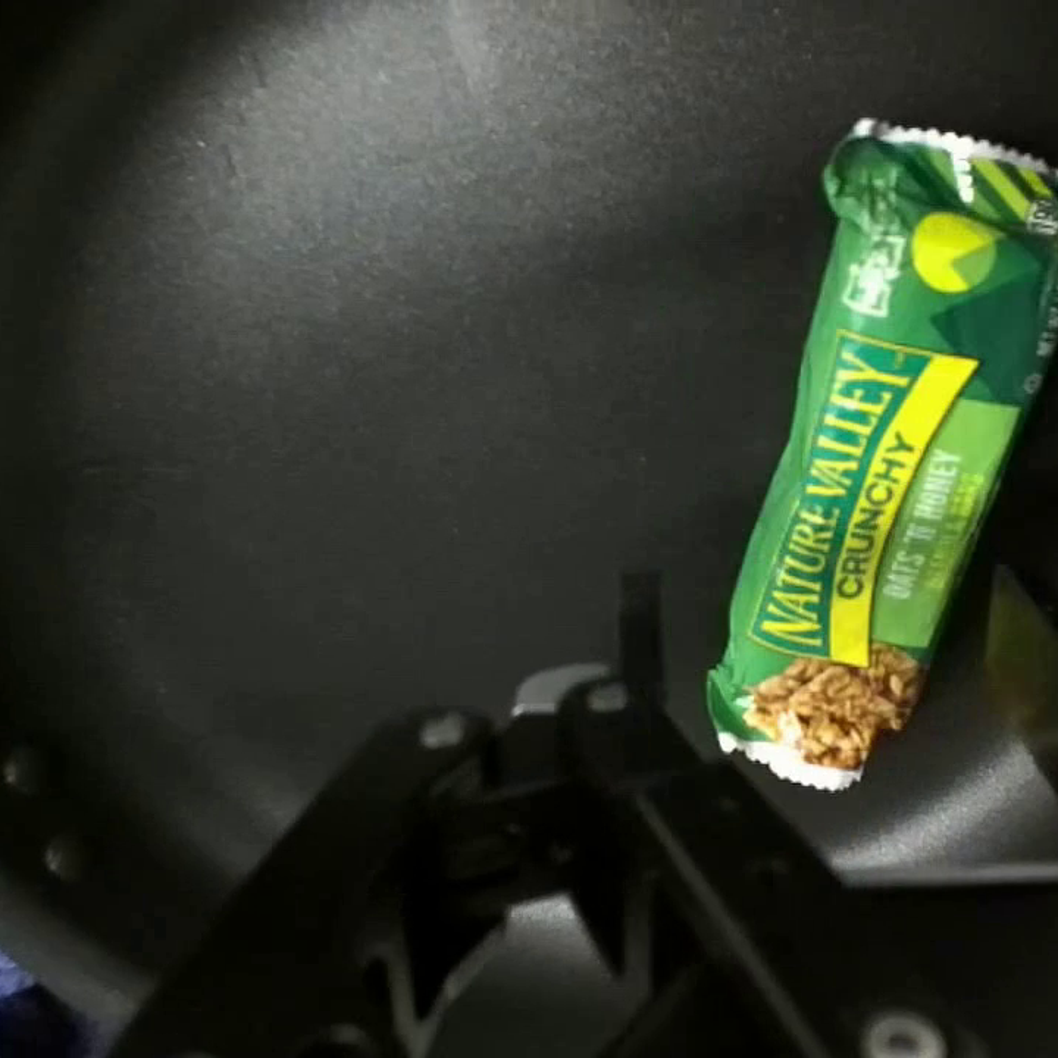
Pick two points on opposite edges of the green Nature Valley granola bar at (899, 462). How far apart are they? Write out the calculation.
Real span ≈ 13.3 cm
Opposite edges: (825, 788), (974, 139)
Span in pixels = √((974 - 825)² + (788 - 139)²) = 666 px
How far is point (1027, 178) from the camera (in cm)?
18.3
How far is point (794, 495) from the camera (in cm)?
20.2
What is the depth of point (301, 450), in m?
0.226
